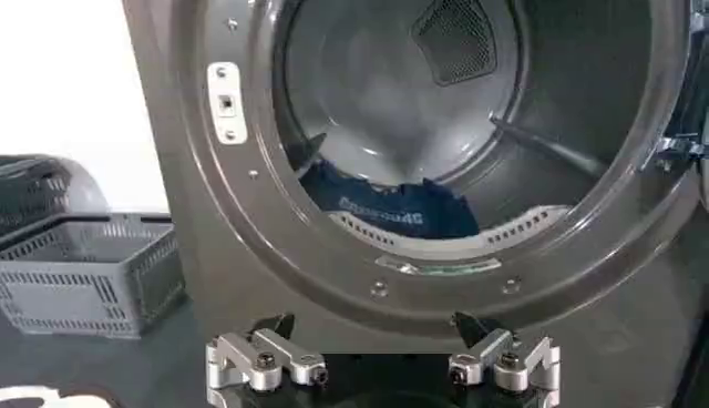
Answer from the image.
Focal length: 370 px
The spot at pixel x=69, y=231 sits 0.780 meters from the camera.
